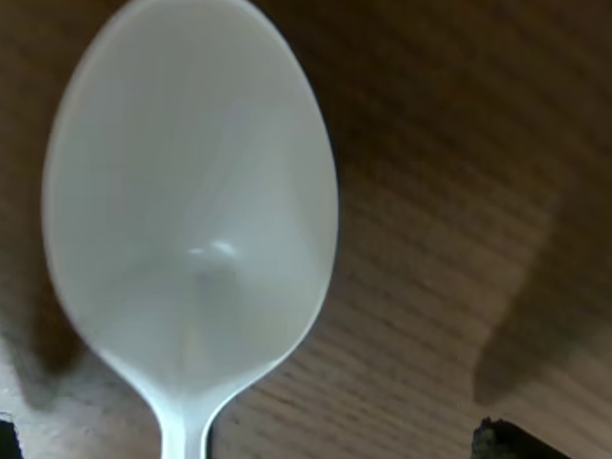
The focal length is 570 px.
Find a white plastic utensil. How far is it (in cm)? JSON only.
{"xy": [191, 170], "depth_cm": 7.4}
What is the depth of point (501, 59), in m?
0.07
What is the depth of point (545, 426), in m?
0.11
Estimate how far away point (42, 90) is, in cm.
7.4
